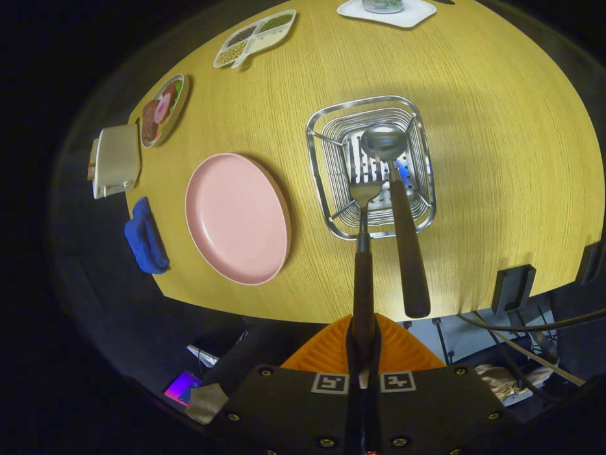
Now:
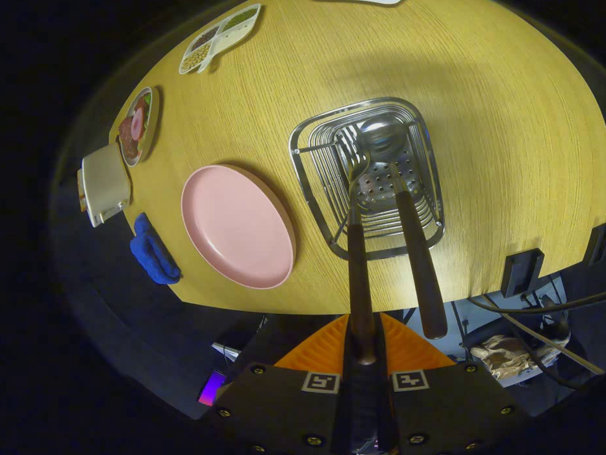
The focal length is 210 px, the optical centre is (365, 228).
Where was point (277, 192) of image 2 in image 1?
[282, 187]
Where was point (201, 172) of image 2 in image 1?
[214, 159]
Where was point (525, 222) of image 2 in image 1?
[517, 236]
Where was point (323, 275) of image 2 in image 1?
[313, 278]
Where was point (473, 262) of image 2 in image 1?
[464, 276]
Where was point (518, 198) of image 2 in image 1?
[510, 211]
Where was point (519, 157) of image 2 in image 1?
[512, 171]
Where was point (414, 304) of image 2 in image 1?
[402, 317]
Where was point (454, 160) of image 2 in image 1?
[449, 171]
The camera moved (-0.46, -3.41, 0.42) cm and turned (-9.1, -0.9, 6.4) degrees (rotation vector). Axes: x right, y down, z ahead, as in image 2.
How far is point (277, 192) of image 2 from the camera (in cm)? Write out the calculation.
Same point in image 1: (282, 187)
Lens distortion: too large to triangulate
Depth by eye ≈ 22.8 cm
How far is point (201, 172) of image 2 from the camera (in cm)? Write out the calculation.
Same point in image 1: (214, 159)
Lens distortion: too large to triangulate
Depth by eye ≈ 20.3 cm
